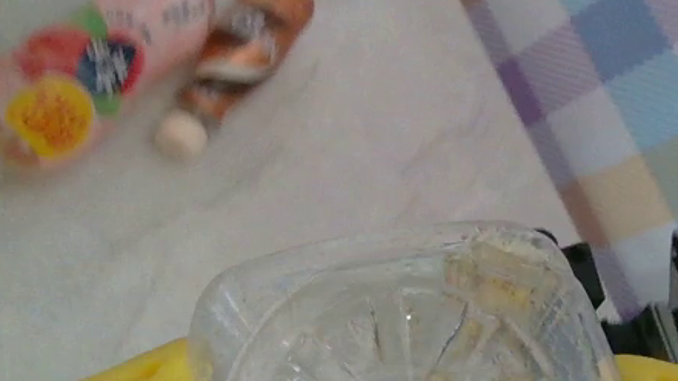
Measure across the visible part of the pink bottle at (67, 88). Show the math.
Physical span ≈ 6.4 cm
Endpoints: (31, 37), (100, 135)
Span in the image = √((100 − 31)² + (135 − 37)²) = 120 px
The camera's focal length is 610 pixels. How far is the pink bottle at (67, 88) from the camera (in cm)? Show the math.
Distance from the camera = focal length × physical span ÷ span in the image = 610 × 6.4 ÷ 120 = 32.5 cm
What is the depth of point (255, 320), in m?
0.079
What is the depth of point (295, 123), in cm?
49.4
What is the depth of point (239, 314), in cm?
7.9
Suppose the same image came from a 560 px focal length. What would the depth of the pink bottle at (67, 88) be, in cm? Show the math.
Distance from the camera = focal length × physical span ÷ span in the image = 560 × 6.4 ÷ 120 = 29.9 cm
